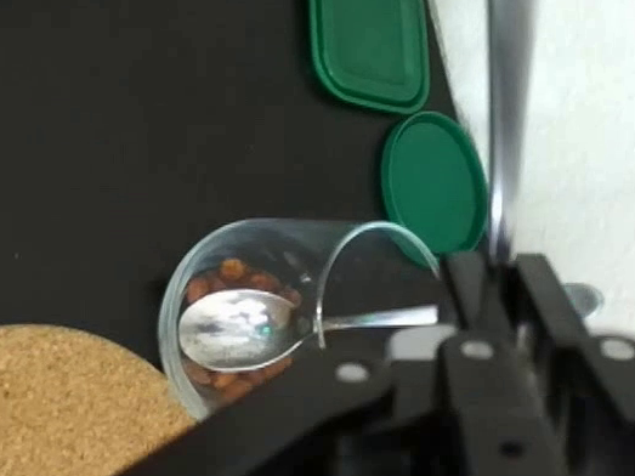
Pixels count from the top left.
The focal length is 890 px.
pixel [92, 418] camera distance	34.7 cm
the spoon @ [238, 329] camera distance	36.3 cm
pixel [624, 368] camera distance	12.3 cm
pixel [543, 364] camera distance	14.0 cm
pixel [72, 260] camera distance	35.5 cm
